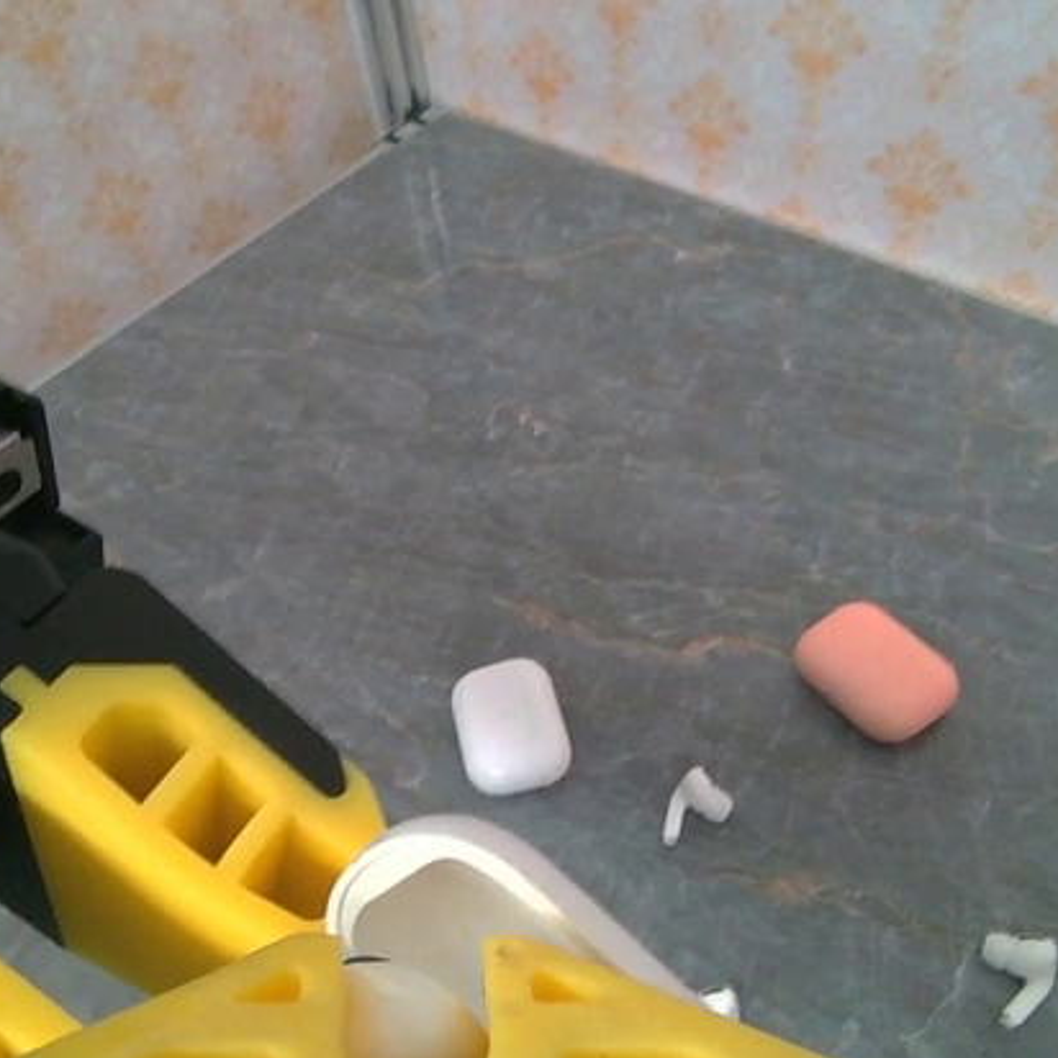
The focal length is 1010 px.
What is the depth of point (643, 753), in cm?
42.1
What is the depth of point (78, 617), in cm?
11.5
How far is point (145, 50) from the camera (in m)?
0.679
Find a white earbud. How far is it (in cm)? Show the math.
Pixel: (1018, 956)
Edges: (1019, 938), (1019, 1025)
Apparent size = 1025 - 938 = 87 px
Real size ≈ 2.8 cm
Depth = focal length * real size / apparent size = 1010 * 2.8 / 87 = 32.5 cm
